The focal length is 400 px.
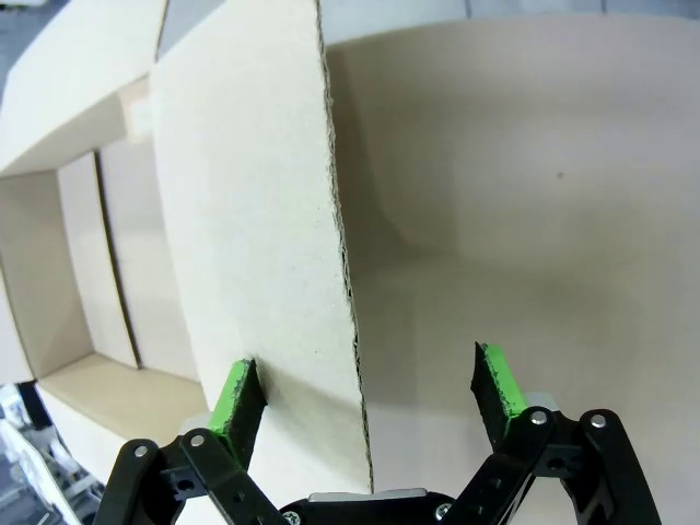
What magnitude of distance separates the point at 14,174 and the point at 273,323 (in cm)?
43.0

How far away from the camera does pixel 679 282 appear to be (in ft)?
0.577

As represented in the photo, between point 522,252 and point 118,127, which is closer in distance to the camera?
point 522,252

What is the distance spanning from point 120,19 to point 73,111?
0.233 feet

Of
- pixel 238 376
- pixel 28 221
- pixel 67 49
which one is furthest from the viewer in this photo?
pixel 28 221

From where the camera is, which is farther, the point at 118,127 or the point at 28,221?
the point at 28,221

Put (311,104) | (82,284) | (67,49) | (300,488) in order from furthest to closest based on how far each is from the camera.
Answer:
(82,284) > (67,49) > (300,488) > (311,104)

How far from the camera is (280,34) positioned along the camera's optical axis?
0.102 meters

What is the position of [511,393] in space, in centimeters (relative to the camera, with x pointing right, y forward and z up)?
(4.8, 11.0, -3.7)

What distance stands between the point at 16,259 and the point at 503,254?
495 millimetres

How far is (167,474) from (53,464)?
2164 mm

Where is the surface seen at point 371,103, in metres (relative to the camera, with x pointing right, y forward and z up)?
(0.013, 0.232, 0.104)

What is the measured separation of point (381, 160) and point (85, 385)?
384 mm

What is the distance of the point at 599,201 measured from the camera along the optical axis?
7.45 inches

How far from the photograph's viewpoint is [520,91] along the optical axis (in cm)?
19.3

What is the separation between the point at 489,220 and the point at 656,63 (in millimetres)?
141

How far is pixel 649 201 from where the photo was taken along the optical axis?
176 mm

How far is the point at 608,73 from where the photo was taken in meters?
0.167

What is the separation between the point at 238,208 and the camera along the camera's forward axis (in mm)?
131

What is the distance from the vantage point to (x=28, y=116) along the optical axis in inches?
9.84

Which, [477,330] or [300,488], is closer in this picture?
[300,488]

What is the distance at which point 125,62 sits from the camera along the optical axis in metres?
0.181

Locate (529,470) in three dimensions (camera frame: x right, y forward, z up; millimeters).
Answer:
(41, 77, -45)
